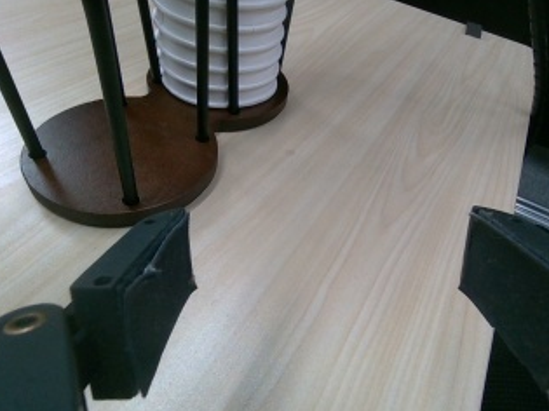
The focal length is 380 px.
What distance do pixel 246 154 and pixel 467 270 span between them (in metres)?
0.181

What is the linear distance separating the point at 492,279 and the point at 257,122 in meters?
0.213

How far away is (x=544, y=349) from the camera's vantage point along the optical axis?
2.73 inches

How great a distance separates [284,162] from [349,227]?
64 millimetres

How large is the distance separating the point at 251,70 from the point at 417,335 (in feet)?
0.617

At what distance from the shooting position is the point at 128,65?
12.34 inches

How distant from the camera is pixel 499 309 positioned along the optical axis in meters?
0.083

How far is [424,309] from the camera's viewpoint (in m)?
0.191

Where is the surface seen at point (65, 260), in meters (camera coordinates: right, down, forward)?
(-0.100, 0.026, 0.185)

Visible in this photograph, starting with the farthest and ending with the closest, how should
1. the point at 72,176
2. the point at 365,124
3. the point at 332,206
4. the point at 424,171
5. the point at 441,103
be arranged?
the point at 441,103, the point at 365,124, the point at 424,171, the point at 332,206, the point at 72,176

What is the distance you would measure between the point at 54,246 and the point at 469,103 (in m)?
0.352

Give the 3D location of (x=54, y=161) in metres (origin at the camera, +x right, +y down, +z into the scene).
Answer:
(-0.120, -0.024, 0.212)

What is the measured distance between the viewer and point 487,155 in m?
0.292

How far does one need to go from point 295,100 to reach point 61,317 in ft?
0.896

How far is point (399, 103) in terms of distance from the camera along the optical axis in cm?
32.9

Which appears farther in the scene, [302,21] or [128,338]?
[302,21]

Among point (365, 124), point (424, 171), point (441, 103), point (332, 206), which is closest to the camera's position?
point (332, 206)

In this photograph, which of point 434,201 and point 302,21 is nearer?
point 434,201

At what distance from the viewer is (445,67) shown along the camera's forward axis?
0.396 meters

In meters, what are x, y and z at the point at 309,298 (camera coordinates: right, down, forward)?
(0.017, 0.046, 0.187)

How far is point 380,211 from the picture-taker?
9.23 inches

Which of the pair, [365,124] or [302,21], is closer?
[365,124]

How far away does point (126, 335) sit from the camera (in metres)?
0.064
